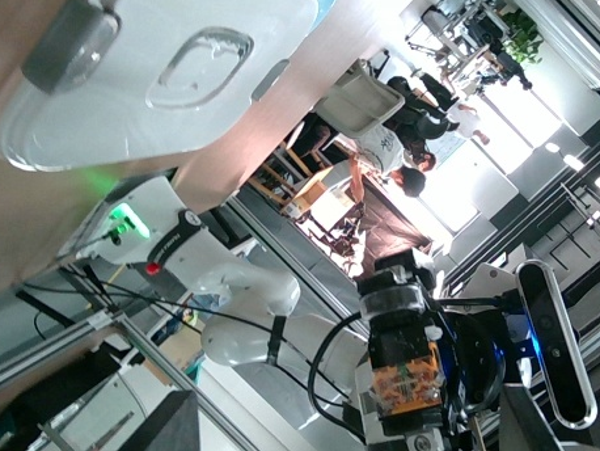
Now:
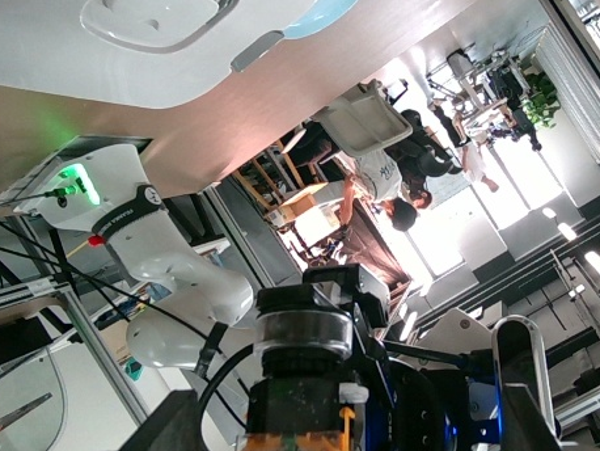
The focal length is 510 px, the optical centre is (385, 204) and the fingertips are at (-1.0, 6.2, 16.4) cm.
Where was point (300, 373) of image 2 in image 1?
[397, 327]
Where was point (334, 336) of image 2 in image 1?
[412, 300]
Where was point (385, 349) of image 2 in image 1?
[440, 304]
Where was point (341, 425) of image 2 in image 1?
[430, 352]
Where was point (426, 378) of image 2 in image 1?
[473, 319]
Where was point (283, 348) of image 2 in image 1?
[382, 314]
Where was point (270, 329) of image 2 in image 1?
[372, 304]
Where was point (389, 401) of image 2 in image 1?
[452, 338]
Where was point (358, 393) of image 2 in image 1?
[436, 332]
